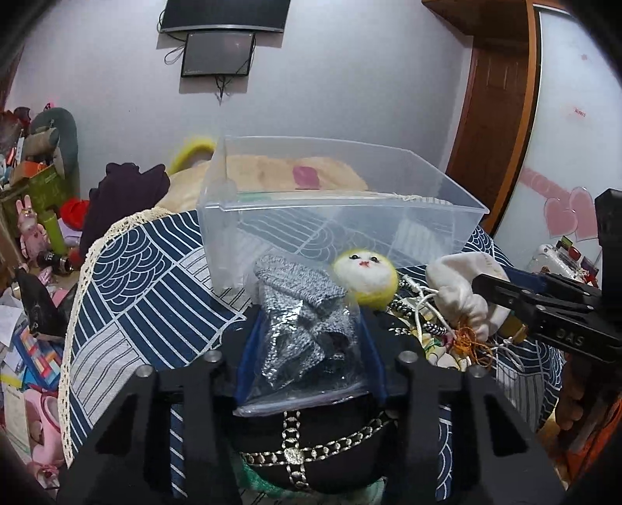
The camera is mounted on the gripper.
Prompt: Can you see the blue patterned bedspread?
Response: yes

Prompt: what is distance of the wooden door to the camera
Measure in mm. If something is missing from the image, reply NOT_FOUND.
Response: The depth is 1390 millimetres.

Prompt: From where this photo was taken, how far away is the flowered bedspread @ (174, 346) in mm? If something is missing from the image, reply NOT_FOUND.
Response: NOT_FOUND

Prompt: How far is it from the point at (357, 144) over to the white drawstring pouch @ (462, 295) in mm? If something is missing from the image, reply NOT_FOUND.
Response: About 222 millimetres apart.

